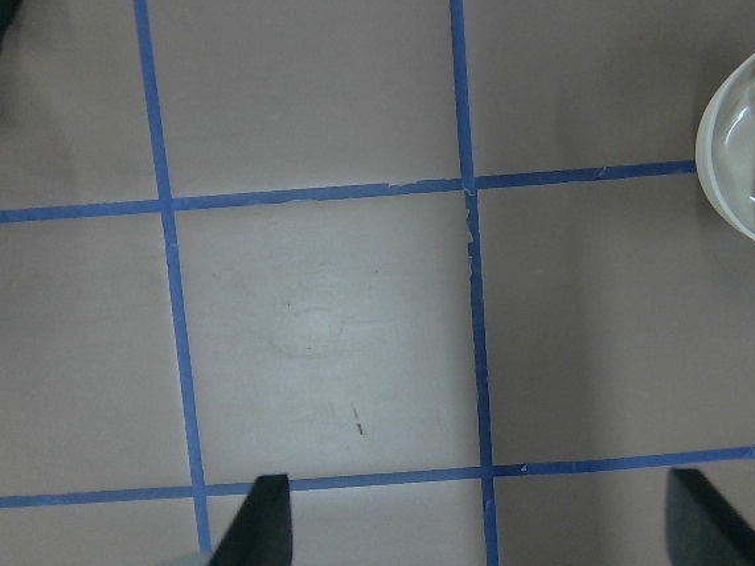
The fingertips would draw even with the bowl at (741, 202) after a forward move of thirty-three centimetres.
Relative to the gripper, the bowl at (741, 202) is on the right.
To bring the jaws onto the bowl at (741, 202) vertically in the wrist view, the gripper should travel seven centimetres up.
